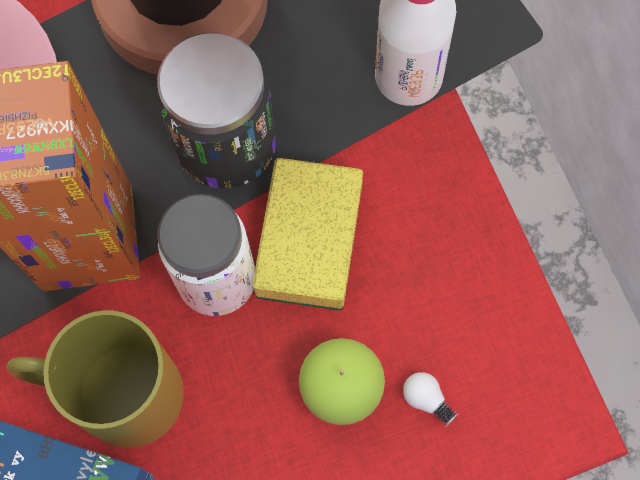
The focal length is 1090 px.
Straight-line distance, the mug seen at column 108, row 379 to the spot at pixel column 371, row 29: 35.0cm.
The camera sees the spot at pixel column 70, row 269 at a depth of 78.3cm.
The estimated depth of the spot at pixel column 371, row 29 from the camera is 89.0cm.
